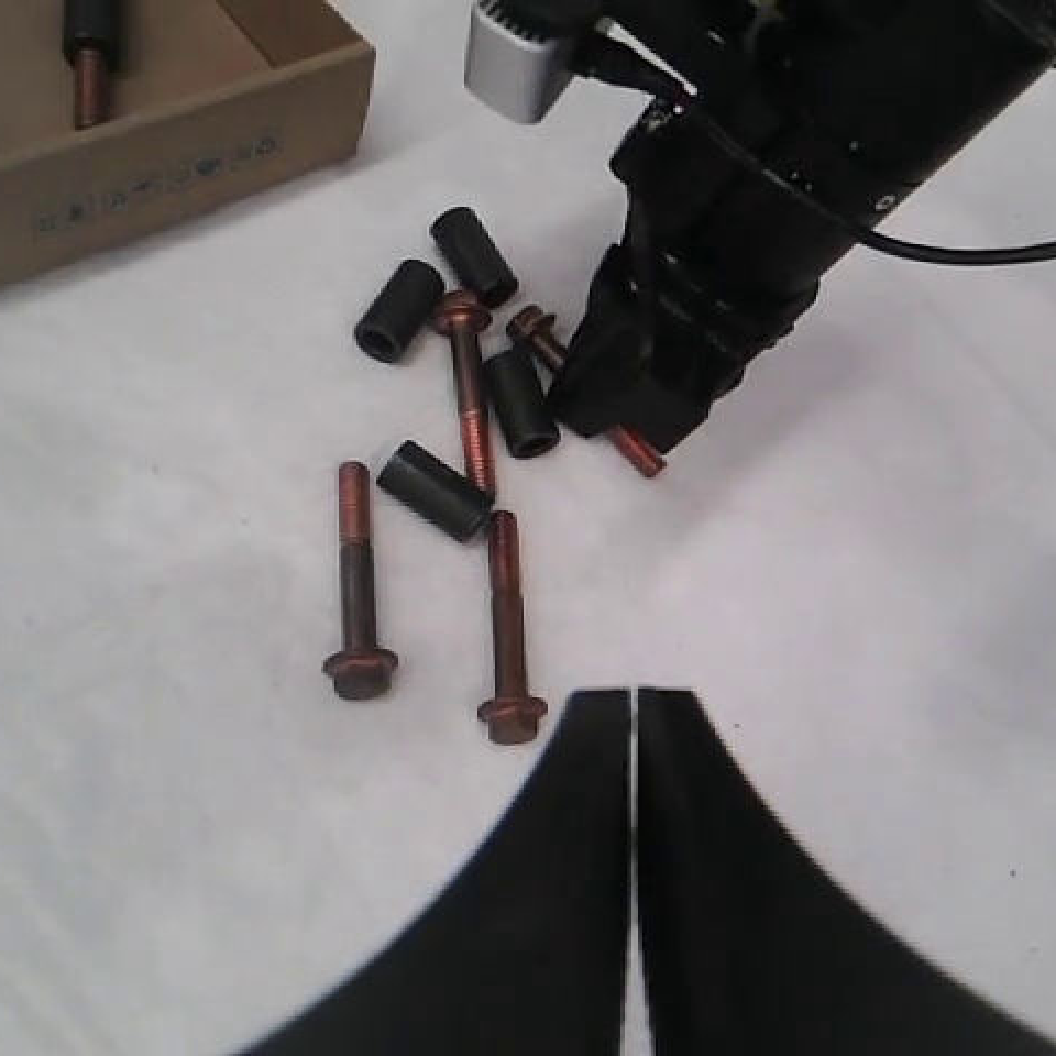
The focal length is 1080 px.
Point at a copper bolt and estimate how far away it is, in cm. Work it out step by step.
Position in the image: (515, 713)
Opposite edges: (512, 513), (512, 744)
Size in pixels = 744 − 513 = 231 px
Physical size ≈ 7.0 cm
Depth = focal length × physical size ÷ size in pixels = 1080 × 7.0 ÷ 231 = 32.7 cm
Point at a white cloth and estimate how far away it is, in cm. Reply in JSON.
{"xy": [980, 573], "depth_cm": 40.2}
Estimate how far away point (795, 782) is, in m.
0.337
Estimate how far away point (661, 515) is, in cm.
36.2
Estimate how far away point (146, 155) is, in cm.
31.0
